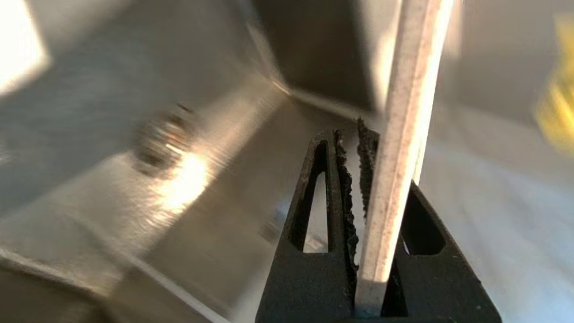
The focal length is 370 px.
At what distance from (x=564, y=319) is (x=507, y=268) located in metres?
0.091

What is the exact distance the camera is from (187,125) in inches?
24.29

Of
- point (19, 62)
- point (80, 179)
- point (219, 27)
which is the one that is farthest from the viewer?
point (219, 27)

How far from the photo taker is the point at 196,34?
0.563 meters

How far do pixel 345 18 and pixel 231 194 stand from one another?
32.1 centimetres

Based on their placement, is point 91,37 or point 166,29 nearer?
point 91,37

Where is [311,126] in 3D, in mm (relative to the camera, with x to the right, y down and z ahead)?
(43, -60, 641)

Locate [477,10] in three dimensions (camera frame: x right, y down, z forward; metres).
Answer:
(0.307, -0.244, 0.565)

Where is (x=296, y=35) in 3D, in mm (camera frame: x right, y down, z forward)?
(16, -200, 581)

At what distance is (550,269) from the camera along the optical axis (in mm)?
502

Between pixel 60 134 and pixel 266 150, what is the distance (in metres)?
0.292

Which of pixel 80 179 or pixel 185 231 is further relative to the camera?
pixel 185 231

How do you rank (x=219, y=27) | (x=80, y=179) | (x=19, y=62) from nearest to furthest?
(x=19, y=62) < (x=80, y=179) < (x=219, y=27)

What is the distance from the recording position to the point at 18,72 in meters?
0.416

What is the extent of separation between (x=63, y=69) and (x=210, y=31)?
8.50 inches

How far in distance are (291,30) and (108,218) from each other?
0.396 metres

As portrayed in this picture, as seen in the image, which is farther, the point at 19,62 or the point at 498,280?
the point at 498,280

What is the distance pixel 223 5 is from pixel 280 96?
7.43 inches

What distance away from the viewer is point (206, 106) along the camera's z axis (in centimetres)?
63.1

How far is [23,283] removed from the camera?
1.528 feet

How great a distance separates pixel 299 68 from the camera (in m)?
0.650

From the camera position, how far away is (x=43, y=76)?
436mm

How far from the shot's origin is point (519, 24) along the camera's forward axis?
539 mm
